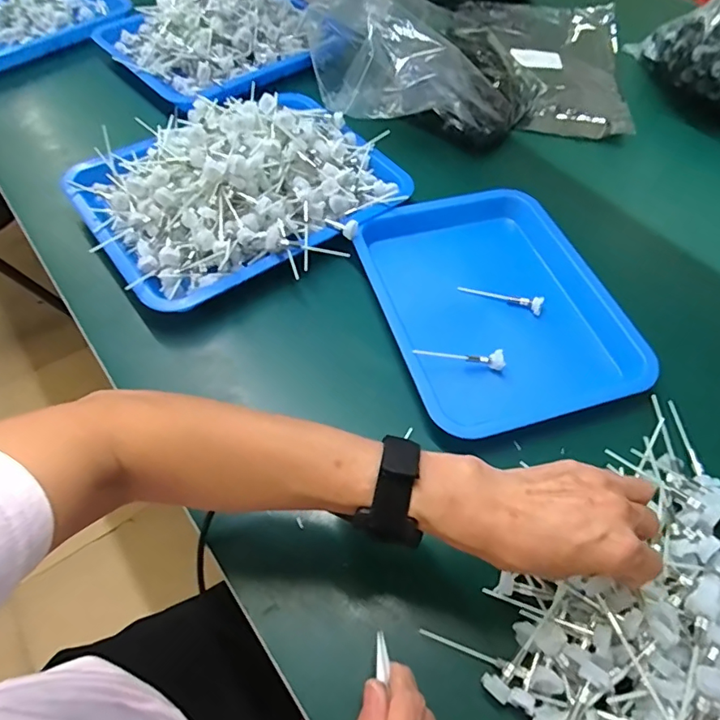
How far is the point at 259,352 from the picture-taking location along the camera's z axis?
51.4 centimetres

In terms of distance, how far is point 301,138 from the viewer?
0.560 meters

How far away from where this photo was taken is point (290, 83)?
76.1 centimetres

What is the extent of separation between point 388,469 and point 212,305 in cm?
29.6

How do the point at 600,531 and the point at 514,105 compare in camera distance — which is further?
the point at 514,105

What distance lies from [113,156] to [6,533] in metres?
0.481

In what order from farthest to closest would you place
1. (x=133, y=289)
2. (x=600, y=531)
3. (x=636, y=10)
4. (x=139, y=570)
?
(x=636, y=10)
(x=139, y=570)
(x=133, y=289)
(x=600, y=531)

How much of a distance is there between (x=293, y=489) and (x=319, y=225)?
0.340 metres

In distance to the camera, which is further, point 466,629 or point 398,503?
point 466,629

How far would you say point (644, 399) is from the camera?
43.7 cm

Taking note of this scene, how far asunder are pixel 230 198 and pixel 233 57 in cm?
37.0

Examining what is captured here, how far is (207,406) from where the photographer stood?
28.6 cm

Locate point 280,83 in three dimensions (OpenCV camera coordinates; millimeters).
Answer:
(-119, -412, 748)

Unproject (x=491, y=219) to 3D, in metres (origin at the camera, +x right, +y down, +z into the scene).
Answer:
(0.157, -0.168, 0.600)

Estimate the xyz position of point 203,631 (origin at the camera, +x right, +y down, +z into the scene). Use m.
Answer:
(-0.153, 0.264, 0.492)

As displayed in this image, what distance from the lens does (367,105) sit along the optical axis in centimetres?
66.8

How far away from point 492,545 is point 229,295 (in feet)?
1.139

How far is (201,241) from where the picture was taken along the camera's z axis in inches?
19.12

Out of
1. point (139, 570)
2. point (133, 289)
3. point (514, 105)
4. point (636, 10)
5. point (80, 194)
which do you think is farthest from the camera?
point (636, 10)

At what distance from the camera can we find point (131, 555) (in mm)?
1131

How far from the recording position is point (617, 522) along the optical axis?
28.1 centimetres

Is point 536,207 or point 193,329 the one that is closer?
point 193,329

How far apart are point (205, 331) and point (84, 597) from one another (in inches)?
35.16
